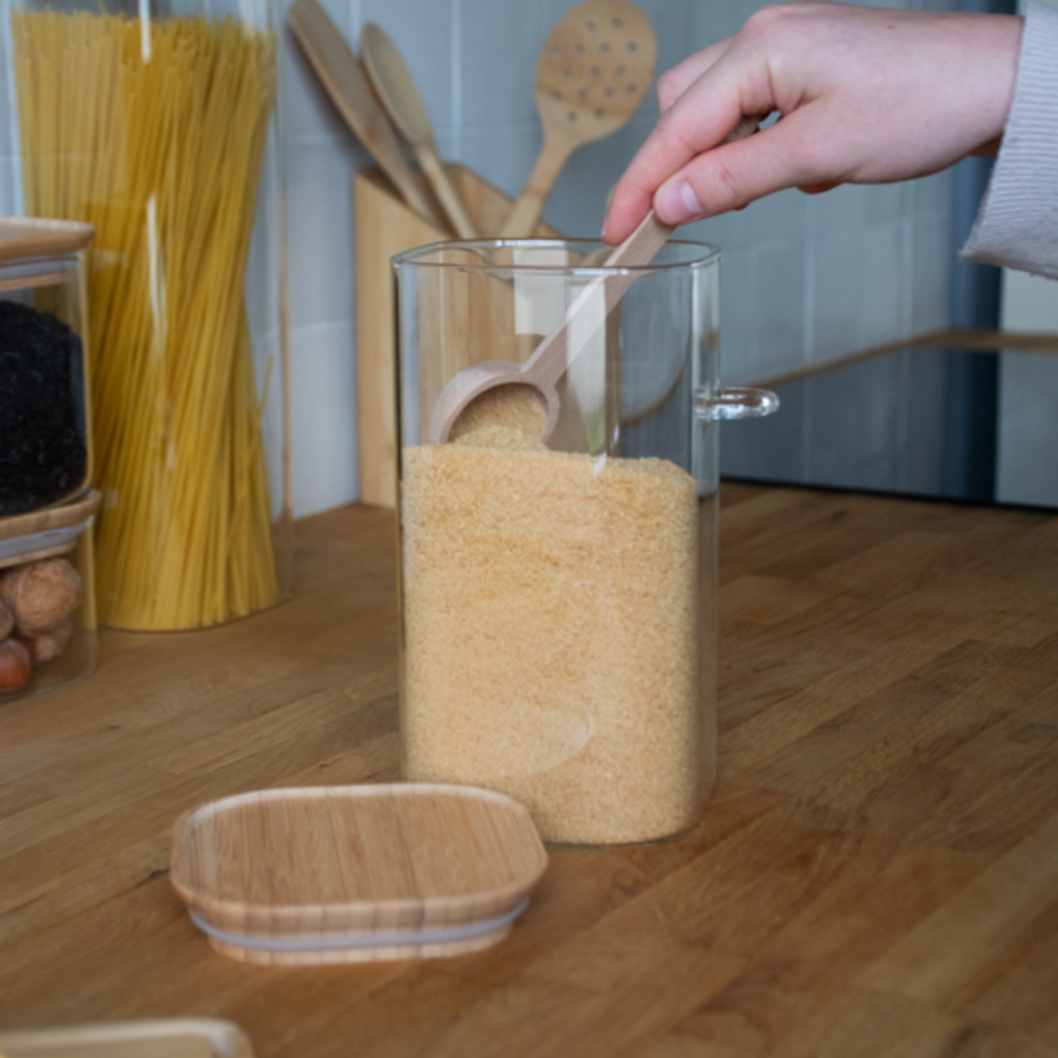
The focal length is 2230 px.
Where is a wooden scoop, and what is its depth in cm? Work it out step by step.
Pixel: (560, 337)
Edge pixels: (435, 443), (756, 125)
Size in the image = sqrt((756 - 435)^2 + (443 - 125)^2) = 452 px
Real size ≈ 13.7 cm
Depth = focal length * real size / size in the image = 2230 * 13.7 / 452 = 67.6 cm
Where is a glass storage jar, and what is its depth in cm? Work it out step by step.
Pixel: (565, 535)
Edge pixels: (554, 246), (577, 841)
Size in the image = sqrt((577 - 554)^2 + (841 - 246)^2) = 595 px
Real size ≈ 18.1 cm
Depth = focal length * real size / size in the image = 2230 * 18.1 / 595 = 67.8 cm
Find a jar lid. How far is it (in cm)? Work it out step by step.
Pixel: (356, 870)
Edge pixels: (170, 877), (545, 866)
Size in the image = sqrt((545 - 170)^2 + (877 - 866)^2) = 375 px
Real size ≈ 10.7 cm
Depth = focal length * real size / size in the image = 2230 * 10.7 / 375 = 63.6 cm
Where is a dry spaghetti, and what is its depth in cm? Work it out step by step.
Pixel: (159, 293)
Edge pixels: (131, 21), (199, 622)
Size in the image = sqrt((199 - 131)^2 + (622 - 21)^2) = 605 px
Real size ≈ 25.2 cm
Depth = focal length * real size / size in the image = 2230 * 25.2 / 605 = 92.9 cm
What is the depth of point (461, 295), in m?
0.680
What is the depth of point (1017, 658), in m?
0.884
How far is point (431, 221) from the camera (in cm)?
114.2
